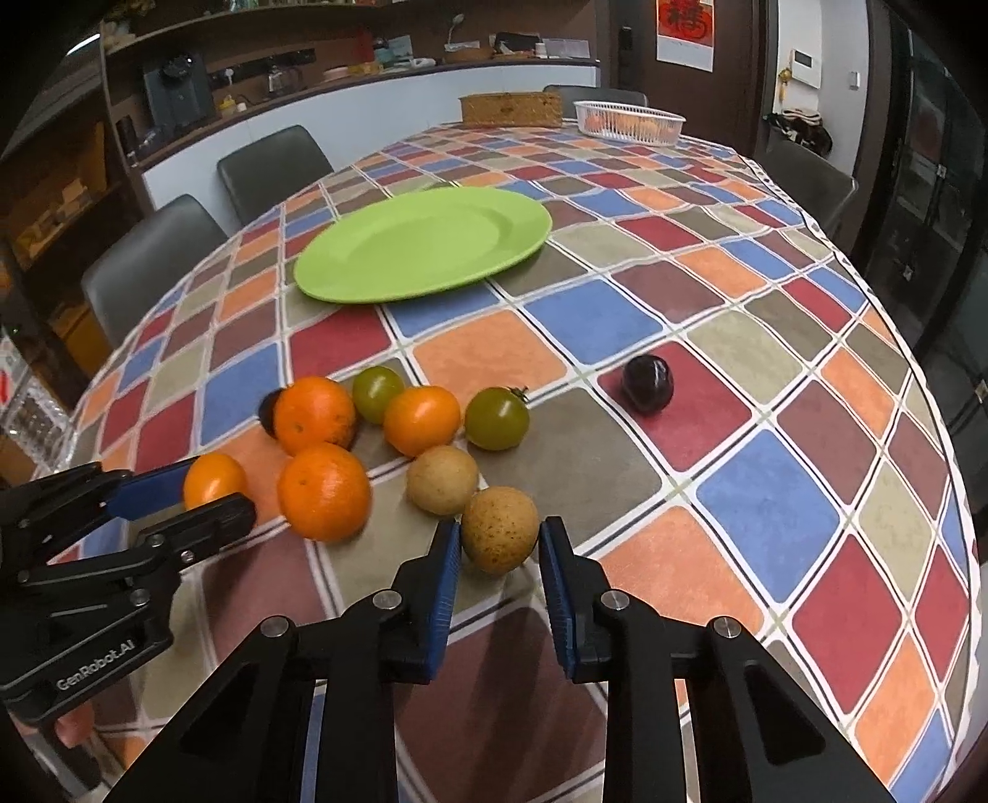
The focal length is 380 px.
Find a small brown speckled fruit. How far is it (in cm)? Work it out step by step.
Pixel: (499, 525)
Edges: (479, 567), (518, 490)
Apparent span = √((518 − 479)² + (567 − 490)²) = 86 px
Physical span ≈ 2.8 cm
Distance = focal length × physical span / apparent span = 380 × 2.8 / 86 = 12.4 cm
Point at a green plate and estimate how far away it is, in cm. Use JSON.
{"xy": [413, 243], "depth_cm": 29.8}
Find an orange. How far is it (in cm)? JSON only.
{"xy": [324, 486], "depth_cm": 12.8}
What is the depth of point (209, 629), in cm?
11.9
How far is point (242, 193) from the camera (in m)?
0.724
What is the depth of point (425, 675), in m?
0.063
